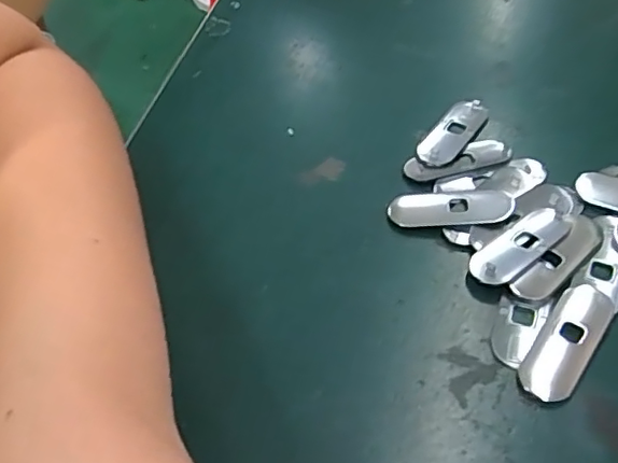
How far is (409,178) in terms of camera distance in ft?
0.933

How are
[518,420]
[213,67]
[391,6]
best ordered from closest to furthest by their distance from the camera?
[518,420] → [213,67] → [391,6]

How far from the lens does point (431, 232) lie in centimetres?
26.2

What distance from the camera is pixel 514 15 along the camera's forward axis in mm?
359

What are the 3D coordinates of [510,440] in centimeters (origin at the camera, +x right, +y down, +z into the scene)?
(6.7, 7.0, 20.8)

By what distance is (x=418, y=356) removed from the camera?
9.09 inches

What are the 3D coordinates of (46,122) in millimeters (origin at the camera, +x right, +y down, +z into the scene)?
(-92, -39, 219)

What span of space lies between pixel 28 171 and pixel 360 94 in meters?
0.186

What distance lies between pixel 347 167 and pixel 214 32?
0.440ft

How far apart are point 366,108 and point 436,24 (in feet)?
0.267

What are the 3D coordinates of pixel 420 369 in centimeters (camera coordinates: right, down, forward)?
(4.1, 5.0, 22.7)

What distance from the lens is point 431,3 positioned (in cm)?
38.2

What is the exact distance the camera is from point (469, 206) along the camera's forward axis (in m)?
0.265

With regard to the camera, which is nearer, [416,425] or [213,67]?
[416,425]

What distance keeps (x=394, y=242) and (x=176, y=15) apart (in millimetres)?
1481

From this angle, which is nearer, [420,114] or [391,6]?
[420,114]

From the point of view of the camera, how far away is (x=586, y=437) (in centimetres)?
20.6

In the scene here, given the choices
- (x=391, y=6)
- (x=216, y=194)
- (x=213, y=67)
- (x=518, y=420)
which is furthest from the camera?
(x=391, y=6)

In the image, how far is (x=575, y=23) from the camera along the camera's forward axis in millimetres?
347

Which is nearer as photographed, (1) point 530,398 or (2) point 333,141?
(1) point 530,398

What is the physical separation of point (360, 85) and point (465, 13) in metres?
0.085

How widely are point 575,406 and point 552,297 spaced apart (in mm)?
43

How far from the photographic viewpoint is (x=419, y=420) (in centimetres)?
21.5
